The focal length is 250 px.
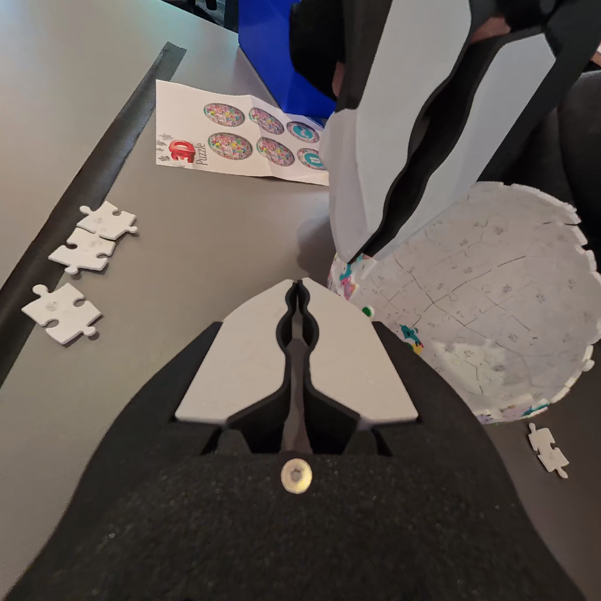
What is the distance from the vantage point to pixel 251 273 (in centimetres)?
20.0

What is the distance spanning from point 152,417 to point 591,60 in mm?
2195

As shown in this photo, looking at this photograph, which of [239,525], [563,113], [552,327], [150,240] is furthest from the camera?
[563,113]

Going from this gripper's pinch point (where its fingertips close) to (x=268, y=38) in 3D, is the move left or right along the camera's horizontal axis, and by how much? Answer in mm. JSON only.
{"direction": "left", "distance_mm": 39}

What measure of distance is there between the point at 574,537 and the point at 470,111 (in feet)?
0.93

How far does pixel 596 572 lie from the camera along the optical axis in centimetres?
17.1

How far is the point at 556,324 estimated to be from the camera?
13.3 centimetres

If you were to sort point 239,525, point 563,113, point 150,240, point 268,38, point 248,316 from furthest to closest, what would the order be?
1. point 268,38
2. point 563,113
3. point 150,240
4. point 248,316
5. point 239,525

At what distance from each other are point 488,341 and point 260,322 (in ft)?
0.53

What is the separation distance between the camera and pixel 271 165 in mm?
273

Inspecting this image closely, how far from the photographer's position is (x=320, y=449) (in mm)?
154

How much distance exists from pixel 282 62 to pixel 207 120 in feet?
0.43

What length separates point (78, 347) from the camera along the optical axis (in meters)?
0.14

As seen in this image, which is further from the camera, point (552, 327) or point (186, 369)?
point (552, 327)

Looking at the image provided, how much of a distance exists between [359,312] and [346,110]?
6.9cm

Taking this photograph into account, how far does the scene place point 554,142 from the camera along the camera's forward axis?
10.35 inches

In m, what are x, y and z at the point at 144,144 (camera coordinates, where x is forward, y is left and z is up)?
(0.230, 0.142, 0.143)

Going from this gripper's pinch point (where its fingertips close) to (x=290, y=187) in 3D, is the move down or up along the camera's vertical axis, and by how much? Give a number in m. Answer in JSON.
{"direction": "up", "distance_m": 0.111}

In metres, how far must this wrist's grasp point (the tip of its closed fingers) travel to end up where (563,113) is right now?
0.34

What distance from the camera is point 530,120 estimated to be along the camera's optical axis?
9.3cm

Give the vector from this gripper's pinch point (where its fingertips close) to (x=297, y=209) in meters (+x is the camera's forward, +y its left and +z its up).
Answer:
(0.113, 0.001, 0.083)

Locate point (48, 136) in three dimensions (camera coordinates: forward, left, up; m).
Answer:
(0.201, 0.201, 0.131)

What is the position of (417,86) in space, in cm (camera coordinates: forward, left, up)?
(7.8, -3.6, 6.6)

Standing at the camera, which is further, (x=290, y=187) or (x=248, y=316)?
(x=290, y=187)

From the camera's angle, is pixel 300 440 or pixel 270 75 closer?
pixel 300 440

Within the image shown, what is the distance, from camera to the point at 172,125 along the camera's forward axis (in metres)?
0.26
